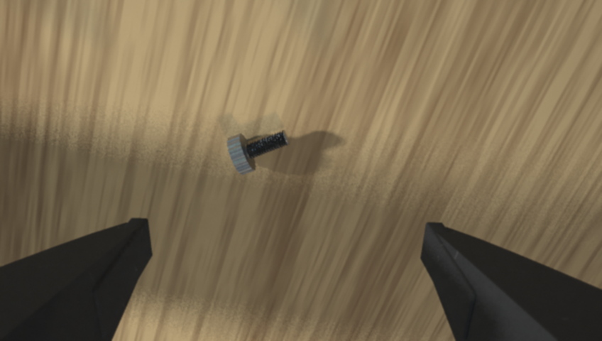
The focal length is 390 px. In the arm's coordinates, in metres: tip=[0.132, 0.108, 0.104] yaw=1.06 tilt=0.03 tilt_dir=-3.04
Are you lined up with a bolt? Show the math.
Bolt: pixel (248, 151)
Where the gripper would land: (292, 156)
Error right in the image: about -0.020 m
Error up in the image: about 0.006 m
Image right, in the arm's axes = (cos(yaw), sin(yaw)) = (cos(1.06), sin(1.06)) = (0.489, 0.872)
Image up, in the arm's axes = (-sin(yaw), cos(yaw)) = (-0.872, 0.489)
Move = error right * image right + error up * image up = -0.020 * (0.489, 0.872) + 0.006 * (-0.872, 0.489) = (-0.015, -0.015) m
Target = tip + move = (0.132, 0.108) + (-0.015, -0.015) = (0.117, 0.093) m
Length of the move = sqrt((-0.015)^2 + (-0.015)^2) = 0.021 m
Lined up (within 0.02 m)? 0.021 >= 0.02, so no
